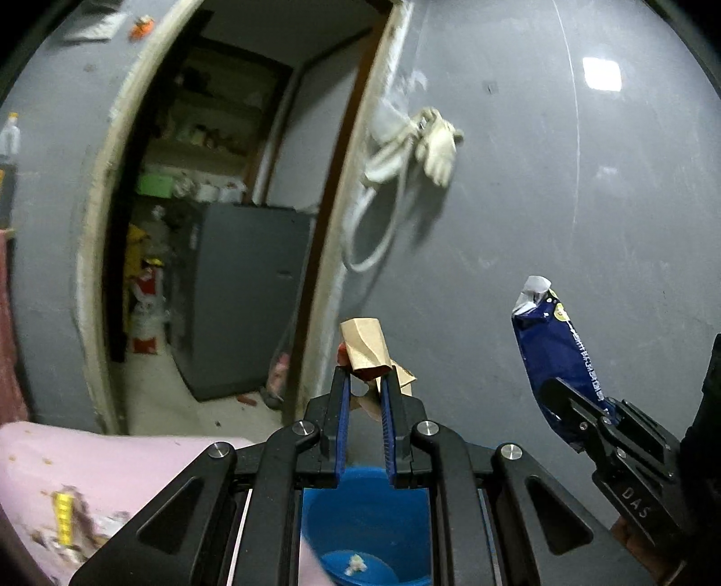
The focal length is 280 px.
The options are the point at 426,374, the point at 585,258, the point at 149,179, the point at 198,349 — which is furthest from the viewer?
the point at 149,179

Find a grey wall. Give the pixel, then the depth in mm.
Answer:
(563, 202), 491 mm

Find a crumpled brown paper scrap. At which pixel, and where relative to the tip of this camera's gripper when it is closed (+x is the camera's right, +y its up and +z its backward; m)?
[365,349], offset (0.001, 0.016, 0.017)

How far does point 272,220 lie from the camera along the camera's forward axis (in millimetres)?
1041

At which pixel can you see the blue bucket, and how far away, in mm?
(365,523), 446 mm

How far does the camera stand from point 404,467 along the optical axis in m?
0.068

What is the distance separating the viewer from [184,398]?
101.4 centimetres

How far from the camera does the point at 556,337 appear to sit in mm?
138

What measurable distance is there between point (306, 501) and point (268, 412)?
873mm

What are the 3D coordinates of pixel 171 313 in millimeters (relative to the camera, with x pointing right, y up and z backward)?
(-1017, -50, -1220)

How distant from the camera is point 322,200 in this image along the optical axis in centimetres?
88.2

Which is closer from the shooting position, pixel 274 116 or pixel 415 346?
pixel 415 346

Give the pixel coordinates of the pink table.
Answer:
(55, 469)

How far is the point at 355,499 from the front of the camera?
436 millimetres

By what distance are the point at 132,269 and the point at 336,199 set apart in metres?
1.181

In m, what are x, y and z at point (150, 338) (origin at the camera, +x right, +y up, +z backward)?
(-1.184, -0.190, -1.200)

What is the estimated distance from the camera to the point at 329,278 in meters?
0.873

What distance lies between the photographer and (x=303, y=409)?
0.971 m

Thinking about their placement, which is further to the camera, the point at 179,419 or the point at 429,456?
the point at 179,419

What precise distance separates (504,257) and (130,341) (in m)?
1.748

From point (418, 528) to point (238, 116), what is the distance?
2.305m
